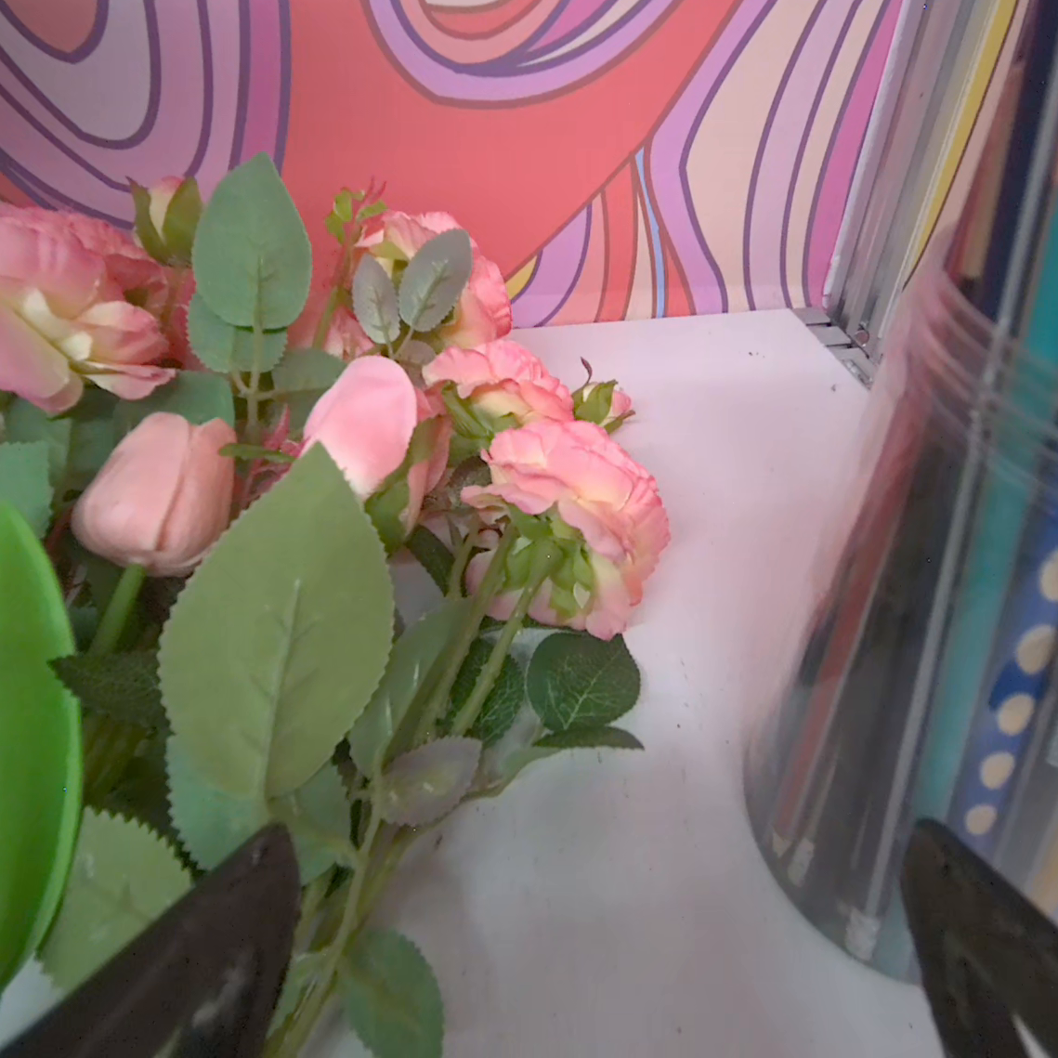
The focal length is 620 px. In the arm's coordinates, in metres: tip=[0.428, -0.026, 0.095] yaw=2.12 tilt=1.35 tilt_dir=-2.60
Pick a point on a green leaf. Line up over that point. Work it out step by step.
Green leaf: pixel (390, 990)
Spot straight below the gripper: (590, 1023)
Gap right in the picture ~ -0.046 m
Gap up in the picture ~ 0.002 m
Picture right, in the arm's axes = (cos(yaw), sin(yaw)) = (cos(2.12), sin(2.12)) = (-0.522, 0.853)
Picture up, in the arm's axes = (-sin(yaw), cos(yaw)) = (-0.853, -0.522)
Move = gap right * picture right + gap up * picture up = -0.046 * (-0.522, 0.853) + 0.002 * (-0.853, -0.522) = (0.022, -0.040) m
New position = tip + move = (0.428, -0.026) + (0.022, -0.040) = (0.450, -0.066) m
Length of the move = sqrt(0.022**2 + (-0.040)**2) = 0.046 m
Lined up already (within 0.02 m)? 0.046 >= 0.02, so no
